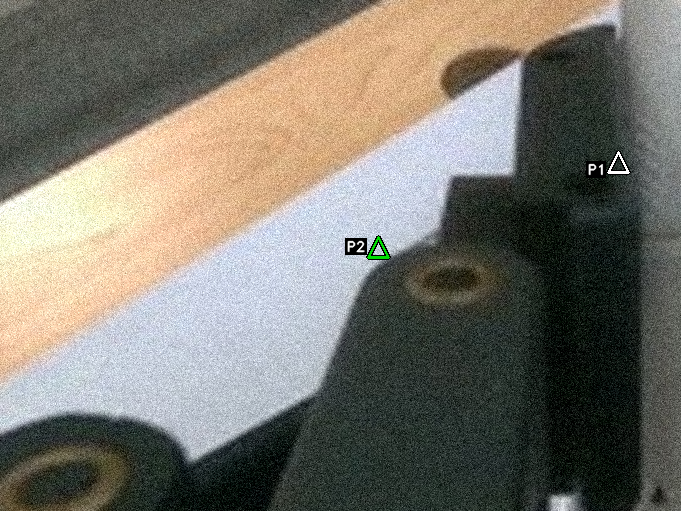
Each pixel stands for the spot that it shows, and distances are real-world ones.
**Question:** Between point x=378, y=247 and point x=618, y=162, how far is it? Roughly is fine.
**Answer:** Roughly 0.32 m in a straight line.

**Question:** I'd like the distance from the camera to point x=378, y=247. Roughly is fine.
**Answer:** It's 0.41 m away.

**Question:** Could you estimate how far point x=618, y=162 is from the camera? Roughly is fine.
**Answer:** It's about 0.09 m away.

